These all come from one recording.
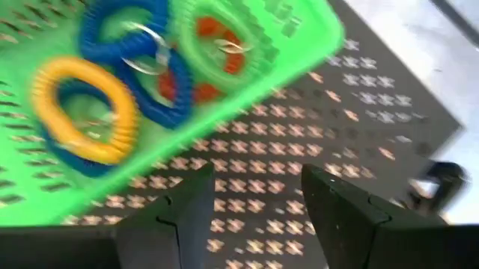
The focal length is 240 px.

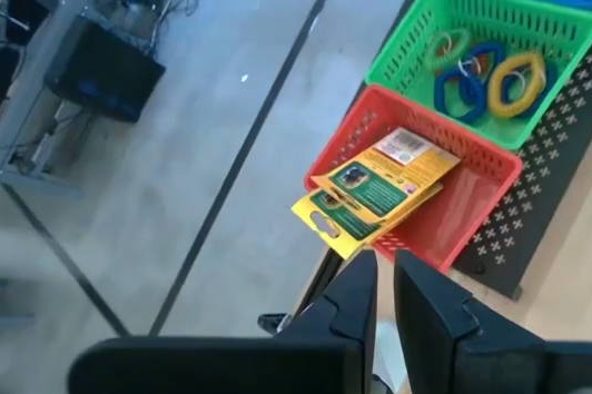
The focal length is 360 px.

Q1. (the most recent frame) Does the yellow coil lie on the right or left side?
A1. Right

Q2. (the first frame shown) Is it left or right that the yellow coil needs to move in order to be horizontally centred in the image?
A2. Right

